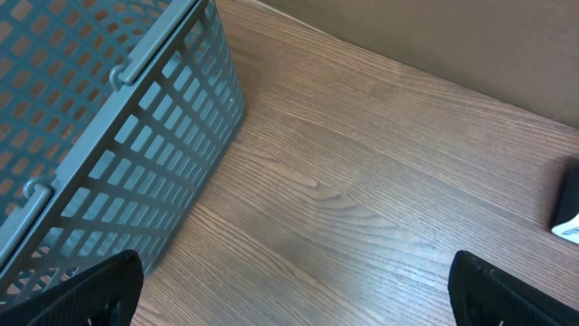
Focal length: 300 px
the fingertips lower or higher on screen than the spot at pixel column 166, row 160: Lower.
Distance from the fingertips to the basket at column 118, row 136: 22.0 centimetres.
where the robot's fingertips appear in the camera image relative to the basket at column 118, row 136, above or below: Below.
